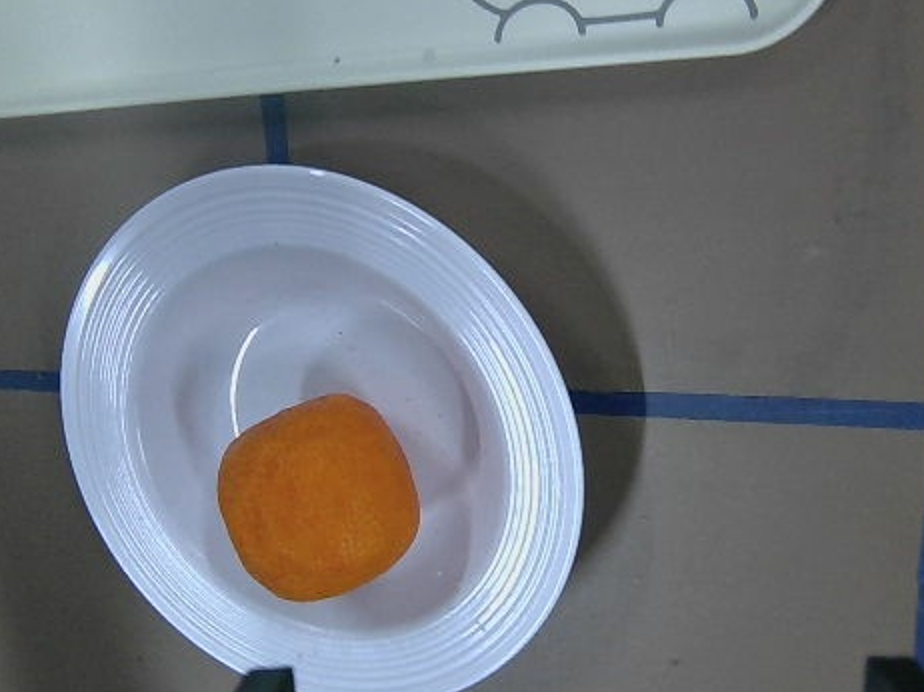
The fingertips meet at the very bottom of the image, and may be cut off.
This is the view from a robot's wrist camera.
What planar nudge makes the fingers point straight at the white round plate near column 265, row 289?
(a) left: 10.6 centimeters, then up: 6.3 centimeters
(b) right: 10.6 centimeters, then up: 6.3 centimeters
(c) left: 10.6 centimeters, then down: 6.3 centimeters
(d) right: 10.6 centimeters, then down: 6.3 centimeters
a
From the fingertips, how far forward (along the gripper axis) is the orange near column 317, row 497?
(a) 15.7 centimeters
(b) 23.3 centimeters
a
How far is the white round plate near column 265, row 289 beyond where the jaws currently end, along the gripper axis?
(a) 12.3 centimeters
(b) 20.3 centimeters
b
